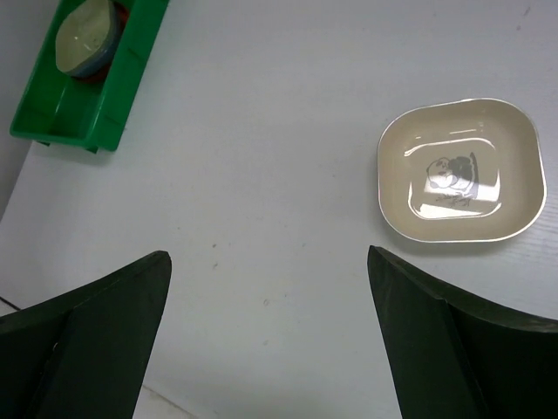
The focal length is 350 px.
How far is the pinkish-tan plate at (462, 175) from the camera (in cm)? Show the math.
True size ≈ 14.0 cm
Edges: (457, 102), (465, 241)
Size in the image = √((465 − 457)² + (241 − 102)²) = 139 px
Distance = focal length × true size ÷ size in the image = 350 × 14.0 ÷ 139 = 35.3 cm
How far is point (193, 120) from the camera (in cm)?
53.5
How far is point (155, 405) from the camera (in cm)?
44.3
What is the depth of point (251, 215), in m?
0.451
